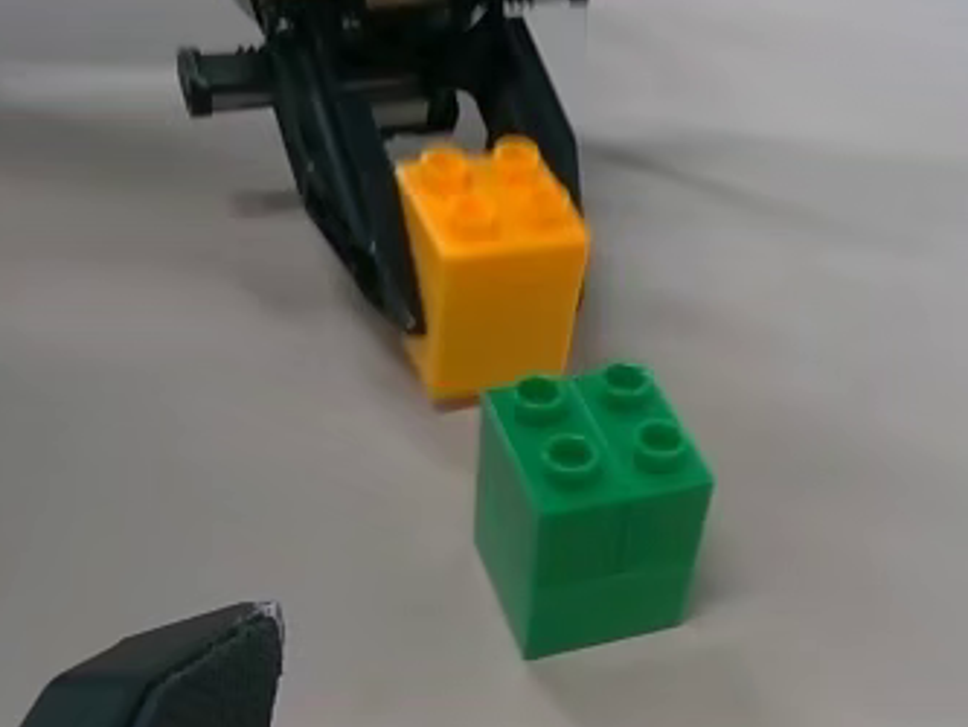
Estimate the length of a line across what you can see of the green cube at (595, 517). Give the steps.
Actual span ≈ 4.4 cm
Edges: (566, 383), (622, 636)
Apparent span = √((622 − 566)² + (636 − 383)²) = 259 px
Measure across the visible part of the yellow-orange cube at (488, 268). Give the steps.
Actual span ≈ 3.2 cm
Edges: (417, 271), (585, 264)
Apparent span = √((585 − 417)² + (271 − 264)²) = 168 px
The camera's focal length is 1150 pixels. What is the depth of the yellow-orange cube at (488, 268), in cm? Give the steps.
Distance from the camera = focal length × actual span ÷ apparent span = 1150 × 3.2 ÷ 168 = 21.9 cm
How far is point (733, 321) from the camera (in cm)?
26.5
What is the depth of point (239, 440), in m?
0.225
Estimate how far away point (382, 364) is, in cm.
24.5
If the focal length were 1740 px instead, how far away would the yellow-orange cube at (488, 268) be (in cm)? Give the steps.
Distance from the camera = focal length × actual span ÷ apparent span = 1740 × 3.2 ÷ 168 = 33.1 cm
